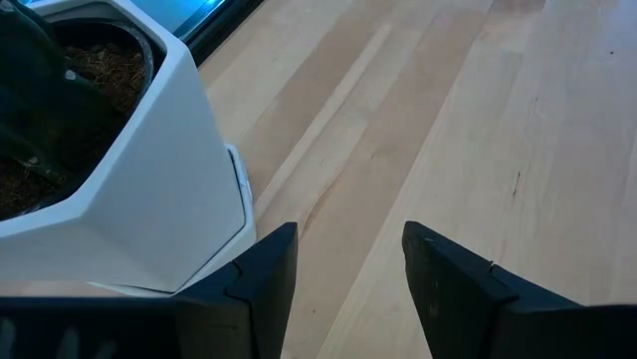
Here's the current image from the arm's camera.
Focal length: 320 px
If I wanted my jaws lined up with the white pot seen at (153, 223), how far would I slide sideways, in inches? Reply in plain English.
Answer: It's 3.2 inches to the left.
